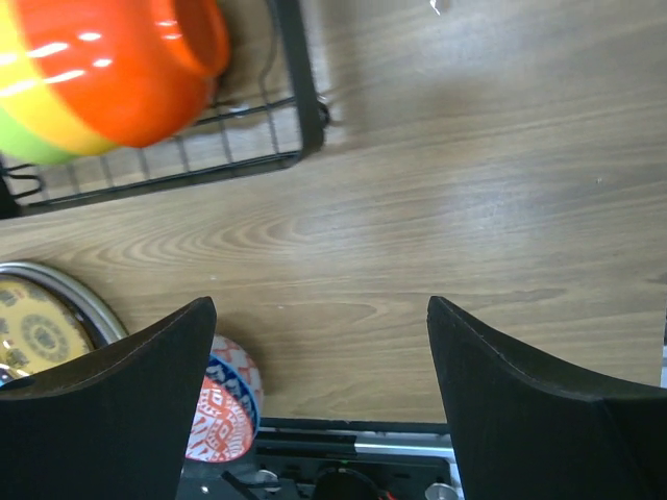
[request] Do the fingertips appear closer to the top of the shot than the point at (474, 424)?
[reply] Yes.
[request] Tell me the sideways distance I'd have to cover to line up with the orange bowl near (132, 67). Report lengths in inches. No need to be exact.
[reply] Left by 4 in.
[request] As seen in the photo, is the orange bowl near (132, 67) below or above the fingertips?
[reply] Above.
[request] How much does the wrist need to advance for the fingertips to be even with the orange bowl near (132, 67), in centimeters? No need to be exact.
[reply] 11 cm.
